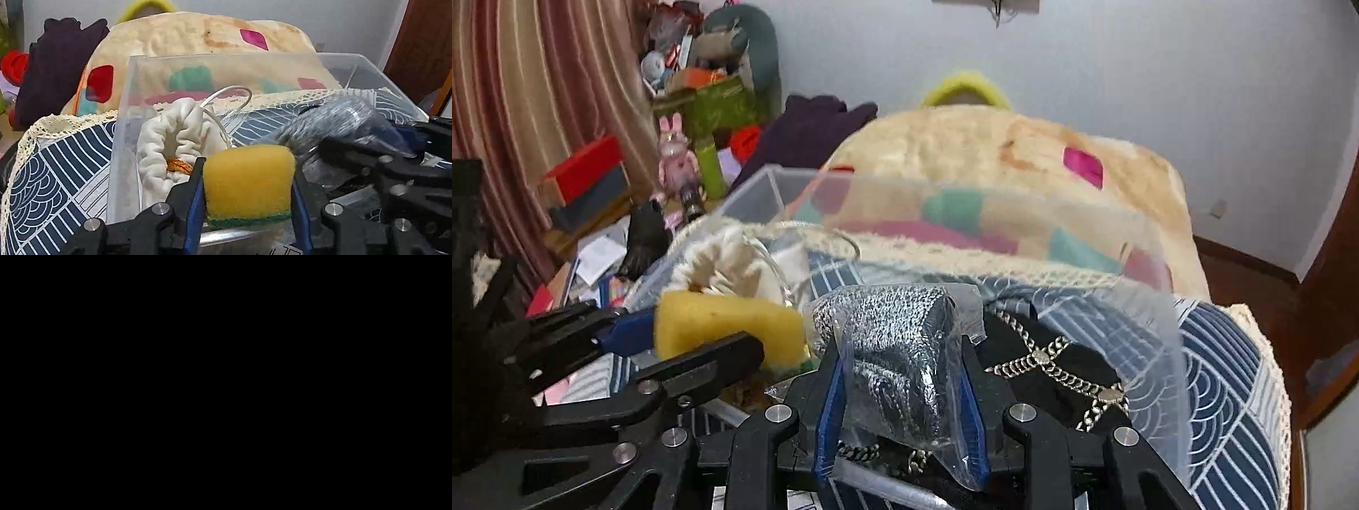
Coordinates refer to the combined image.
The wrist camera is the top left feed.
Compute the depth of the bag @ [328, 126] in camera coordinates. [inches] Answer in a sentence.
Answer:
Seen from the camera, the bag @ [328, 126] lies at a depth of 6 in.
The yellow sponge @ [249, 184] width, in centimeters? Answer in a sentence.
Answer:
The estimated width of the yellow sponge @ [249, 184] is 4 cm.
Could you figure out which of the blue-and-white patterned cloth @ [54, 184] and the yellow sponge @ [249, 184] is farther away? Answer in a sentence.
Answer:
Out of the blue-and-white patterned cloth @ [54, 184] and the yellow sponge @ [249, 184], the one further from the camera is the blue-and-white patterned cloth.
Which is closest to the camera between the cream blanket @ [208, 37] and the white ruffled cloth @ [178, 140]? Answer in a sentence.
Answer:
Comparing the cream blanket @ [208, 37] with the white ruffled cloth @ [178, 140], the nearer to the camera is the white ruffled cloth.
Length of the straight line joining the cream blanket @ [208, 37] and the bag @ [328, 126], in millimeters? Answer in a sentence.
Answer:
The direct distance between the cream blanket @ [208, 37] and the bag @ [328, 126] works out to 555 mm.
